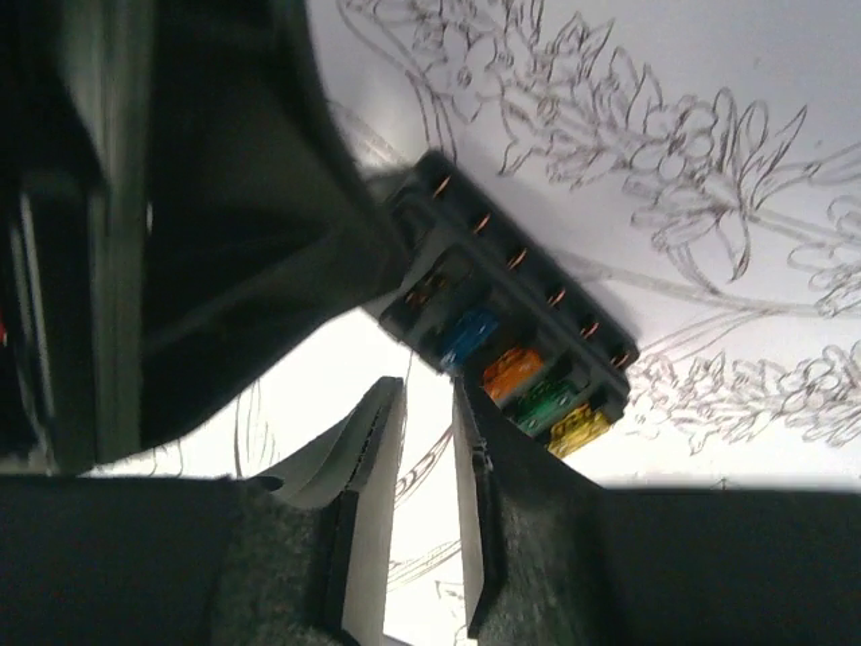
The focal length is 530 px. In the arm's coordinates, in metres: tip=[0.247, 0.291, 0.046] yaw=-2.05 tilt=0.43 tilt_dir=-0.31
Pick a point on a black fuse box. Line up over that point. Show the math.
Black fuse box: at (479, 279)
Going straight down, the gripper lands at: (427, 328)
Error right in the image ≈ 0.017 m
Error up in the image ≈ 0.029 m
Image right, in the arm's axes = (cos(yaw), sin(yaw)) = (cos(-2.05), sin(-2.05)) = (-0.461, -0.887)
Image up, in the arm's axes = (-sin(yaw), cos(yaw)) = (0.887, -0.461)
Move = error right * image right + error up * image up = 0.017 * (-0.461, -0.887) + 0.029 * (0.887, -0.461) = (0.018, -0.028) m
Target = tip + move = (0.247, 0.291) + (0.018, -0.028) = (0.265, 0.263) m
Distance to move = sqrt(0.018^2 + (-0.028)^2) = 0.033 m
Lined up before the move (within 0.02 m)? 0.033 >= 0.02, so no
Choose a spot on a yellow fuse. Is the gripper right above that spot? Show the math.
Yellow fuse: at (584, 424)
Going straight down, the gripper lands at: (427, 328)
Error right in the image ≈ 0.049 m
Error up in the image ≈ -0.012 m
Image right, in the arm's axes = (cos(yaw), sin(yaw)) = (cos(-2.05), sin(-2.05)) = (-0.461, -0.887)
Image up, in the arm's axes = (-sin(yaw), cos(yaw)) = (0.887, -0.461)
Move = error right * image right + error up * image up = 0.049 * (-0.461, -0.887) + (-0.012) * (0.887, -0.461) = (-0.033, -0.038) m
Target = tip + move = (0.247, 0.291) + (-0.033, -0.038) = (0.214, 0.253) m
Distance to move = sqrt((-0.033)^2 + (-0.038)^2) = 0.050 m
Lined up (within 0.02 m)? 0.050 >= 0.02, so no
